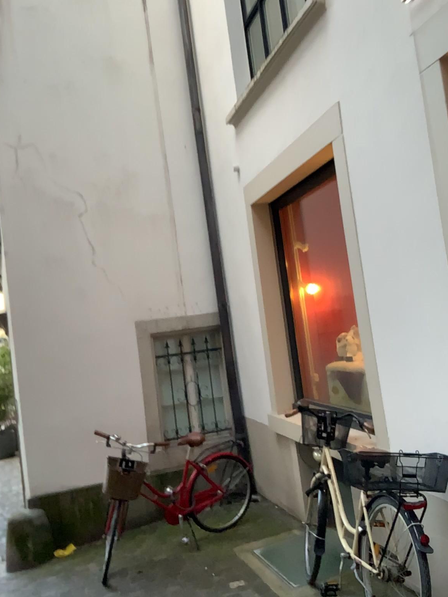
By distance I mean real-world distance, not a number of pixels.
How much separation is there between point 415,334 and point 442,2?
159cm

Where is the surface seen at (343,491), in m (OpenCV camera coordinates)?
(0.68, 1.09, 3.53)

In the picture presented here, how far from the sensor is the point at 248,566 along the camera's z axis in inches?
179

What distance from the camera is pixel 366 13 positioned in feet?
10.7

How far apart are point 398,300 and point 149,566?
121 inches

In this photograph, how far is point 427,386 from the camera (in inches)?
124

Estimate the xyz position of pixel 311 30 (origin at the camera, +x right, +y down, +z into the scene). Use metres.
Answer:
(0.58, -1.77, 3.99)

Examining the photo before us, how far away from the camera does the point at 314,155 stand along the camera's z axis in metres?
4.14

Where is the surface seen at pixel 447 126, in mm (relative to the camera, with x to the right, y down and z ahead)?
(1013, -780, 2738)

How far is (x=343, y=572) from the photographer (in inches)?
152

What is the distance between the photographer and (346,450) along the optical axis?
341 centimetres

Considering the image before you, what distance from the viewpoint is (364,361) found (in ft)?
12.3

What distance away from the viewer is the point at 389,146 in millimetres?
3220

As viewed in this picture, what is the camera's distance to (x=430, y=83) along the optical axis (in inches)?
109
